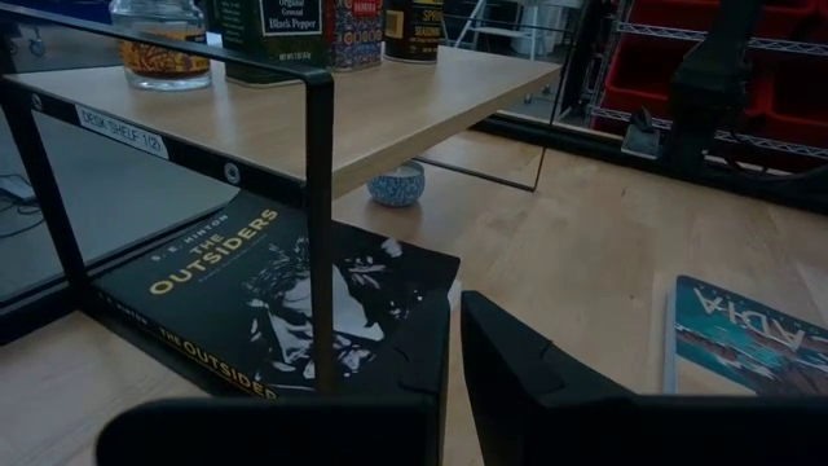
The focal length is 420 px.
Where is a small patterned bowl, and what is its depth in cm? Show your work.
Pixel: (397, 187)
Edges: (374, 200), (423, 176)
Apparent size = √((423 - 374)² + (200 - 176)²) = 55 px
Real size ≈ 5.9 cm
Distance from the camera = focal length · real size / apparent size = 420 · 5.9 / 55 = 45.1 cm
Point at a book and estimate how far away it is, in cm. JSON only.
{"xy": [214, 291], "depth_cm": 27.3}
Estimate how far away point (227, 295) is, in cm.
27.0
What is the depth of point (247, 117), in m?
0.180
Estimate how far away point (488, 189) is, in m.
0.513
